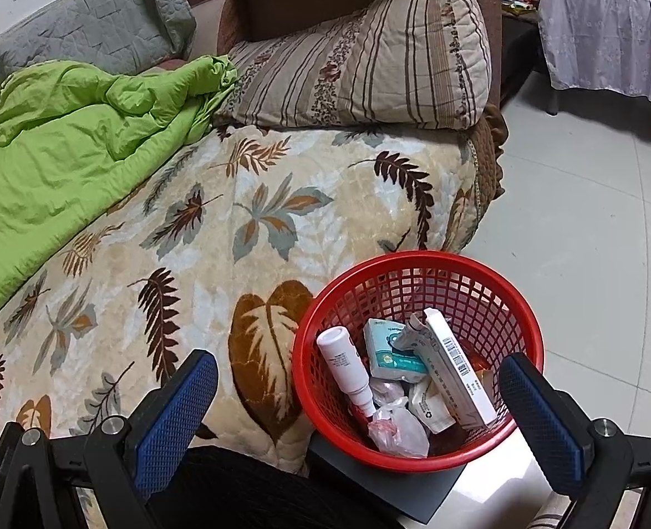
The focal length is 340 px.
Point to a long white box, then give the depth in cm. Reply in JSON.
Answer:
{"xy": [457, 371], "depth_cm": 26.3}

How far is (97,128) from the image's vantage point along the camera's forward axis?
25.43 inches

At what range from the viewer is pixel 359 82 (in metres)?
0.529

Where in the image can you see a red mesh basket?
(509,310)

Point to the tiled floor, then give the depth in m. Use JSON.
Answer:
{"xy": [642, 260], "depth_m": 0.691}

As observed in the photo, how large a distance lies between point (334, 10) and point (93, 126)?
0.655 meters

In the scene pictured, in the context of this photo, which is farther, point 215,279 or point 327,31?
point 327,31

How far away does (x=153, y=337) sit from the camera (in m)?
0.335

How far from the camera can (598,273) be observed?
2.360 ft

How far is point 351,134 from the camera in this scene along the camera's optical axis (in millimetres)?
554

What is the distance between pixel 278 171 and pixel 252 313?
10.76 inches

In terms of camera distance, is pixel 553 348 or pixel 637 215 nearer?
pixel 553 348

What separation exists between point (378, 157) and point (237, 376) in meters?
0.359

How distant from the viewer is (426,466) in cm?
19.3

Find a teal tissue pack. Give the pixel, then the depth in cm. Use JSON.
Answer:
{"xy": [392, 356], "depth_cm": 31.3}

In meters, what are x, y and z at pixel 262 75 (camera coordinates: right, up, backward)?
(-0.155, 0.435, -0.693)

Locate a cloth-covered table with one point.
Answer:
[636,33]

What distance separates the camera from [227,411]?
28.1 cm

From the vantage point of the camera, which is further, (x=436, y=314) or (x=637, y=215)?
(x=637, y=215)

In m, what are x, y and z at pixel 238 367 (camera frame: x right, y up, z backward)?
(-0.083, -0.096, -0.304)

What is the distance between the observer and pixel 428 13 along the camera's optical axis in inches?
17.30

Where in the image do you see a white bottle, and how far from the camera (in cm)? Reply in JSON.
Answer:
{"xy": [346, 364], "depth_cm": 29.4}

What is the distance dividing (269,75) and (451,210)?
0.509 m
